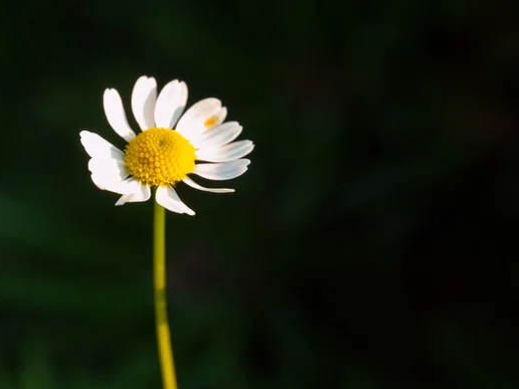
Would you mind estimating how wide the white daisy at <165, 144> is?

2.1 cm.

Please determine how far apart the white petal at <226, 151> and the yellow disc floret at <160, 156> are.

0.9 cm.

